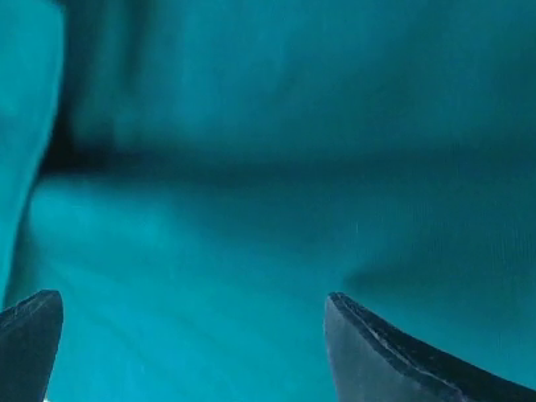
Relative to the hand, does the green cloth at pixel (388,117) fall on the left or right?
Right
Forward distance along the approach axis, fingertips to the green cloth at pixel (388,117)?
2.1 inches
